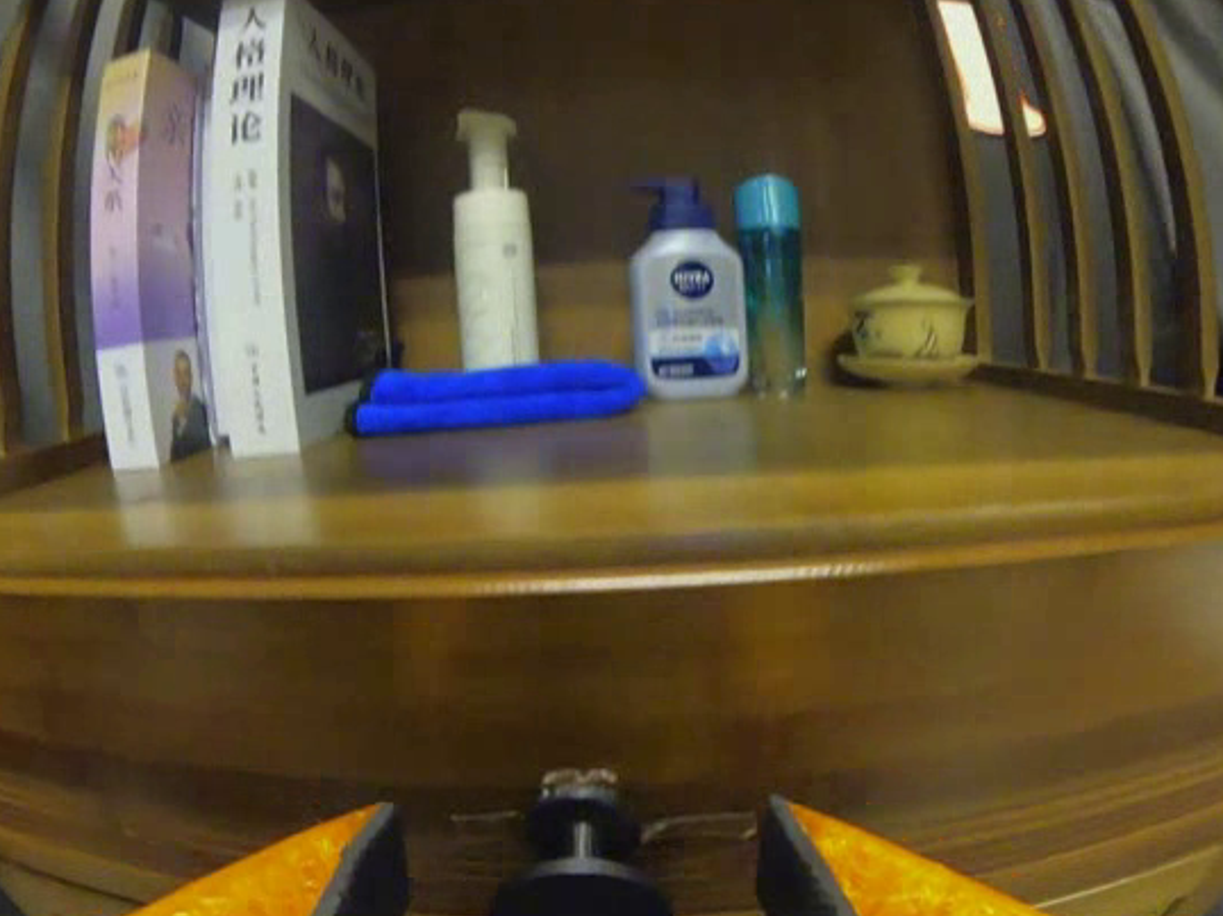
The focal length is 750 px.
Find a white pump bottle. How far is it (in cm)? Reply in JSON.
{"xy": [492, 246], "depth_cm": 36.7}
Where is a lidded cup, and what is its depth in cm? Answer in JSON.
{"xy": [910, 321], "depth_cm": 39.0}
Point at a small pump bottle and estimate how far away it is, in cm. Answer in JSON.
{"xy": [689, 303], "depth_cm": 37.1}
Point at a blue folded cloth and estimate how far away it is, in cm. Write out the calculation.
Pixel: (496, 396)
Opposite edges: (358, 406), (641, 383)
Span in the image = √((641 − 358)² + (406 − 383)²) = 284 px
Physical span ≈ 13.5 cm
Distance from the camera = focal length × physical span / span in the image = 750 × 13.5 / 284 = 35.7 cm
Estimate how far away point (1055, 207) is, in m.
0.34
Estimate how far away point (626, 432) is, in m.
0.29
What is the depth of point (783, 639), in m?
0.15
